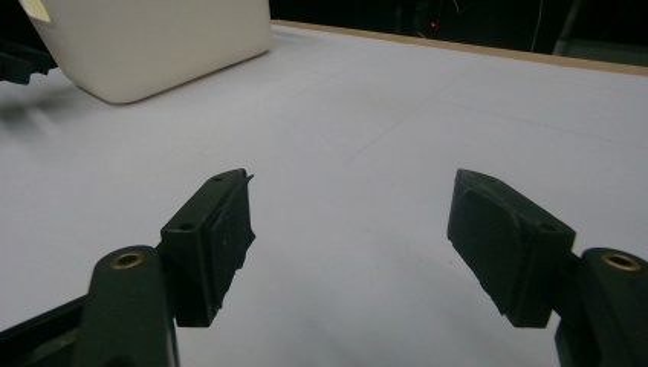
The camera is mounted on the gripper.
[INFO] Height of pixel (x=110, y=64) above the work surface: 4.6 cm.
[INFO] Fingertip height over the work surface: 6.4 cm.
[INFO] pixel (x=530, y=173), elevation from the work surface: 0.0 cm.
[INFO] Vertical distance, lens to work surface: 13.8 cm.
